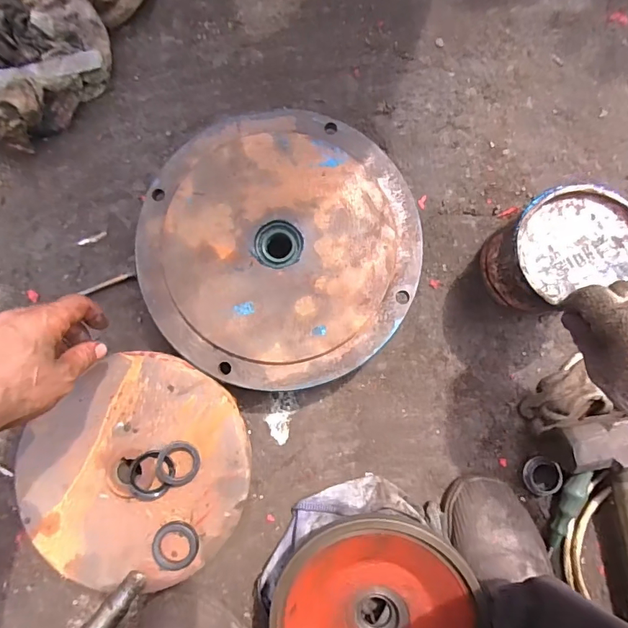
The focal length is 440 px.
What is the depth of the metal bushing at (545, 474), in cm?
49.4
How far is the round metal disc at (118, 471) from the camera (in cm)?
44.8
